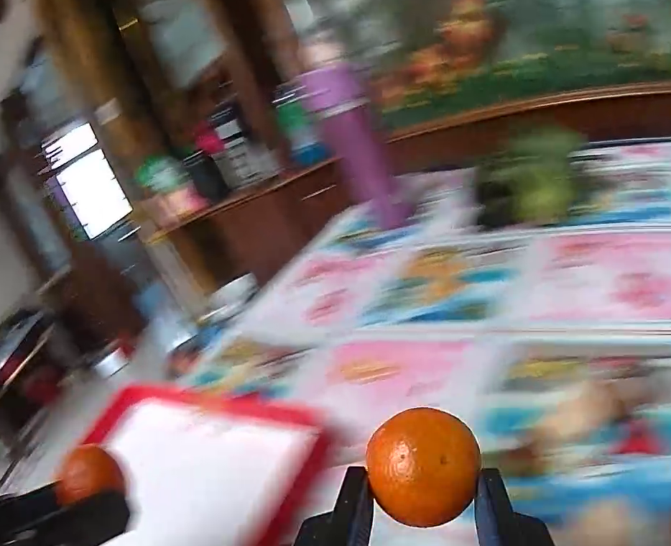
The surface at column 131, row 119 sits 192.5 cm from the camera.
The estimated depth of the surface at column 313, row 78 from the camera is 48.8 cm.
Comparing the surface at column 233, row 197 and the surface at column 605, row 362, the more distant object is the surface at column 233, row 197.
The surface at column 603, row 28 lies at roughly 93.9 cm from the camera.
